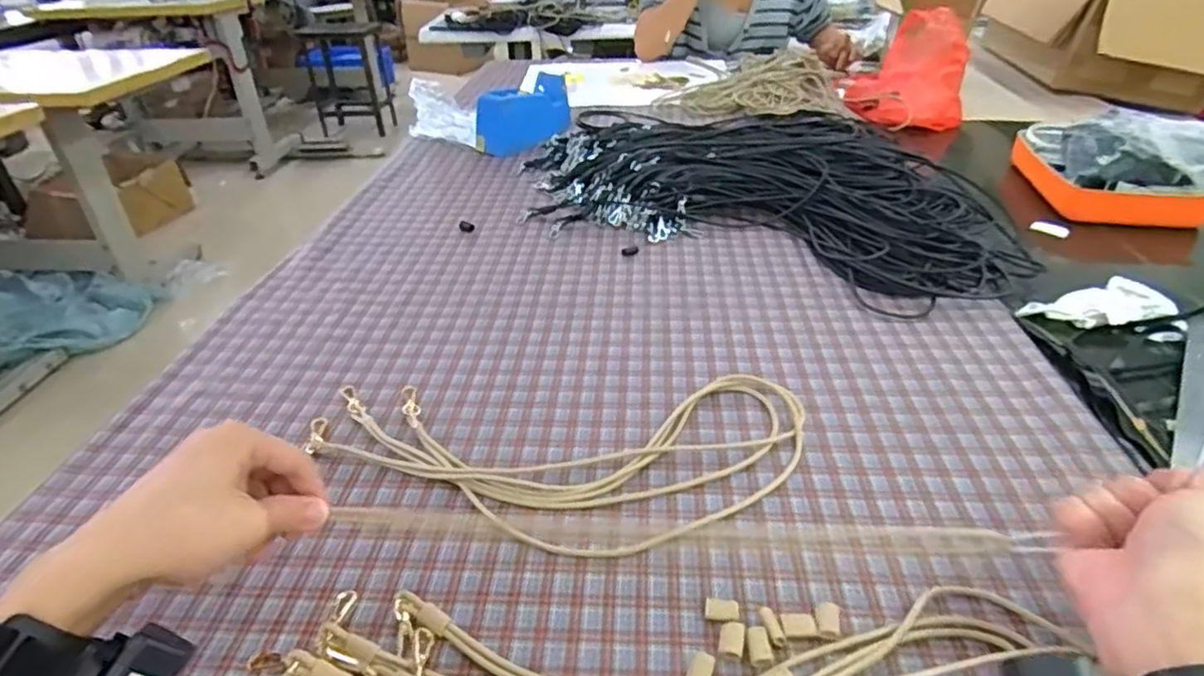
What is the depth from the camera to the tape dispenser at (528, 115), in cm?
117.8
